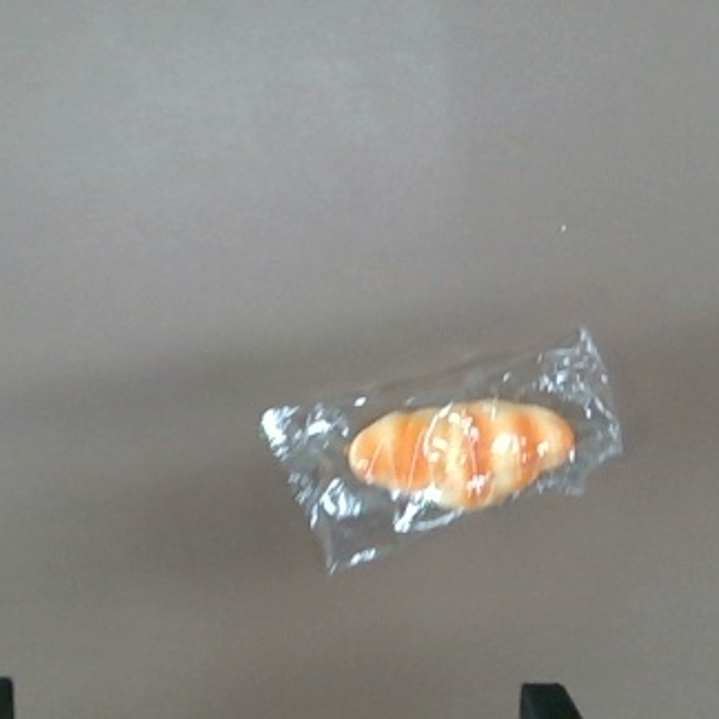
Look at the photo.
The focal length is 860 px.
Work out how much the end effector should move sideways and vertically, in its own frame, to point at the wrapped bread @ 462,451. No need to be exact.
10 centimeters right, 5 centimeters down
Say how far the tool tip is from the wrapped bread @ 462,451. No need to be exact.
~36 centimeters
